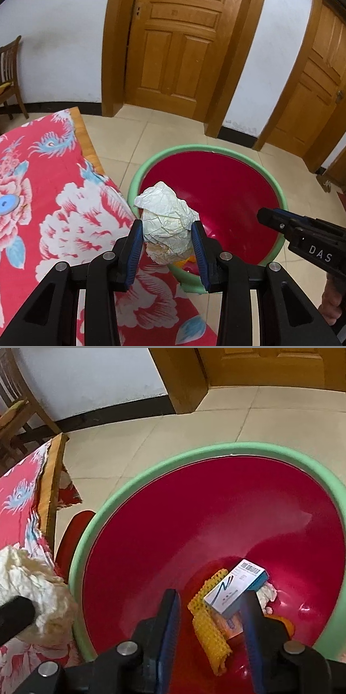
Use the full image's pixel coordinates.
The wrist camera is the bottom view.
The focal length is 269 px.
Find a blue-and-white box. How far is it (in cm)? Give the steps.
Location: (236, 585)
Endpoints: (214, 610), (258, 566)
Apparent size = √((258 − 214)² + (610 − 566)²) = 62 px
Real size ≈ 8.8 cm
Distance from the camera = focal length × real size / apparent size = 269 × 8.8 / 62 = 38.2 cm
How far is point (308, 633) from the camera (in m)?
0.337
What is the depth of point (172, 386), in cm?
118.8
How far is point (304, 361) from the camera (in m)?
1.057
